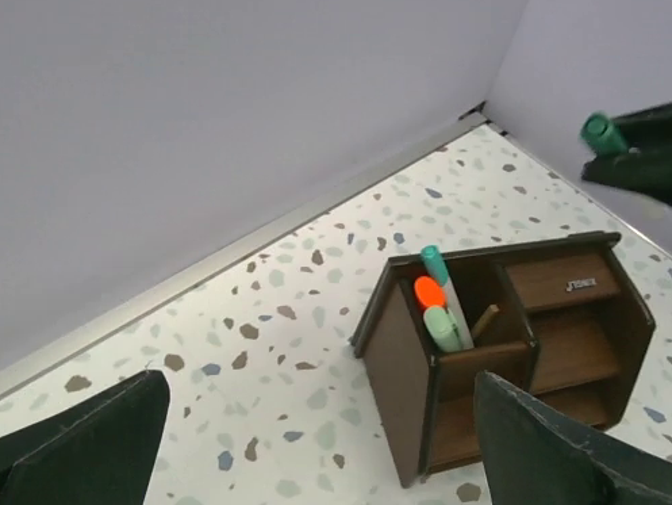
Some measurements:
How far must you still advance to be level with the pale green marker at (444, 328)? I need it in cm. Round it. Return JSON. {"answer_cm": 12}
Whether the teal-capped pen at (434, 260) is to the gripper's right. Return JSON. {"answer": true}
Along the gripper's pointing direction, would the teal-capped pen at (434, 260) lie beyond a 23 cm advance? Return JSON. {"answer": false}
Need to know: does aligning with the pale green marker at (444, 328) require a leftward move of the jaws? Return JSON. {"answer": false}
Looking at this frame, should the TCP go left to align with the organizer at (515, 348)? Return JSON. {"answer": false}
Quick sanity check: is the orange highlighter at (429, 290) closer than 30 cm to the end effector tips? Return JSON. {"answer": true}
